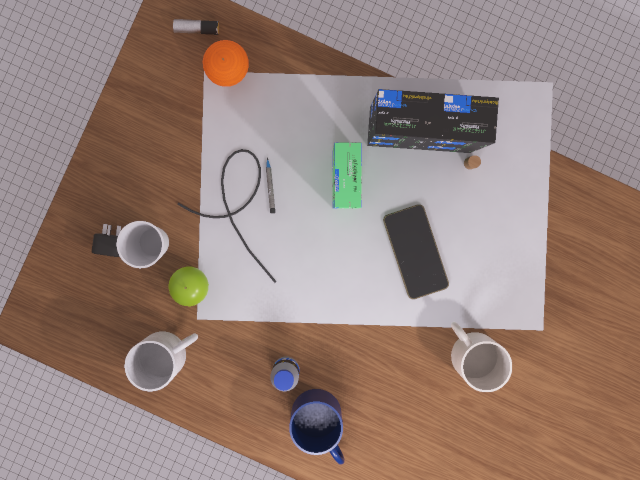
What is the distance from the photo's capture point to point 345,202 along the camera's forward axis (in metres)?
1.28

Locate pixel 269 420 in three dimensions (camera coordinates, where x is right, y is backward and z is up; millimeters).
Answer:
(-81, -1462, -290)

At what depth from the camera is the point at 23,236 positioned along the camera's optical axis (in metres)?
2.10

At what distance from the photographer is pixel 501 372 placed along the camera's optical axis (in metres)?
1.40

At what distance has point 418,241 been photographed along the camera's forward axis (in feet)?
4.74

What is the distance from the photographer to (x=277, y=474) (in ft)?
6.95

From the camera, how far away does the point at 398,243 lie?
1.45m

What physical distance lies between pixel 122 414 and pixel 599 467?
43.93 inches

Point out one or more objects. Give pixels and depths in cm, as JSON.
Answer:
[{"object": "box", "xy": [432, 121], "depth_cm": 123.6}]

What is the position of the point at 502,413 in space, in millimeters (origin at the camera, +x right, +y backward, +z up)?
(293, -1461, -278)

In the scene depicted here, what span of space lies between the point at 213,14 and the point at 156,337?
1.689 feet

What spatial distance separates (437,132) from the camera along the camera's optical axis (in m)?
1.24

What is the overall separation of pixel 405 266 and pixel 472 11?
880 millimetres

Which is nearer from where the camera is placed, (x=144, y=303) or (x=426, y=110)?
(x=426, y=110)

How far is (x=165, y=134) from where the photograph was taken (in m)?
1.45

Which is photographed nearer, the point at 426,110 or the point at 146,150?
the point at 426,110

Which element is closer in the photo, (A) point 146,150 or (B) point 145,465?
(A) point 146,150

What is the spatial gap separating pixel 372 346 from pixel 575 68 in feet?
3.23
